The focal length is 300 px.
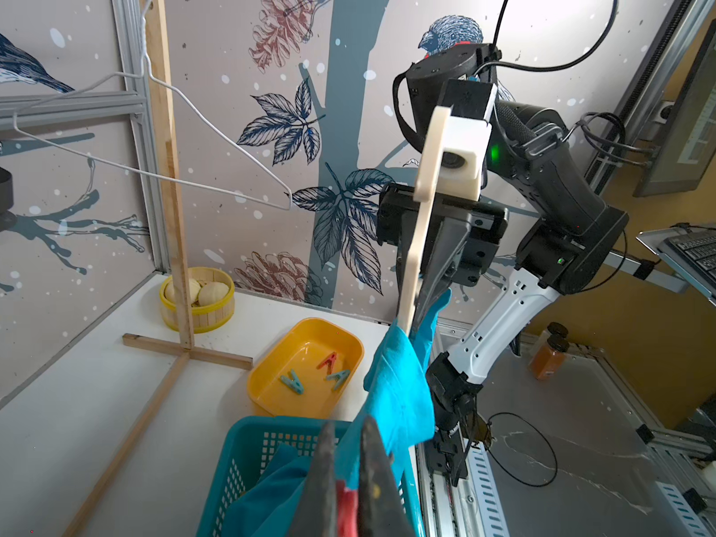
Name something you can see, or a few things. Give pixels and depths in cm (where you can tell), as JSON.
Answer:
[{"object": "yellow tray", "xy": [266, 385], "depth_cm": 59.9}, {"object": "bare wire hanger", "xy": [146, 172]}, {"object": "bamboo steamer", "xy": [197, 297]}]

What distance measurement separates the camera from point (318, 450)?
0.081 metres

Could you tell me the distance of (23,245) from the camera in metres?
0.511

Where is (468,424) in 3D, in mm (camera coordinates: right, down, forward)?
(200, 267, 569)

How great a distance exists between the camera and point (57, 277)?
1.909ft

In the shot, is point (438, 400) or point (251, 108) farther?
point (251, 108)

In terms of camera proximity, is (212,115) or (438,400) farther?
(212,115)

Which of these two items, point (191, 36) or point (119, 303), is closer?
point (191, 36)

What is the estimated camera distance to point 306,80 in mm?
630

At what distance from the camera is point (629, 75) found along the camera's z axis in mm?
597

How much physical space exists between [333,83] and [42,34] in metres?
0.499

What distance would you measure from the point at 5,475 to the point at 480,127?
0.706 metres

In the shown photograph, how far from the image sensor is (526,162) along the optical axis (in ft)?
0.995

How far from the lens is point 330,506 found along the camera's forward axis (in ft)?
0.214

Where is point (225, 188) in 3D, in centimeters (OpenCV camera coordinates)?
(-34.3, -19.4, 75.9)

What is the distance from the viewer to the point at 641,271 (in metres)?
0.688

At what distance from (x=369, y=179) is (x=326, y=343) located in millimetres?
380

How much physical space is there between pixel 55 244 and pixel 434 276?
0.749 m
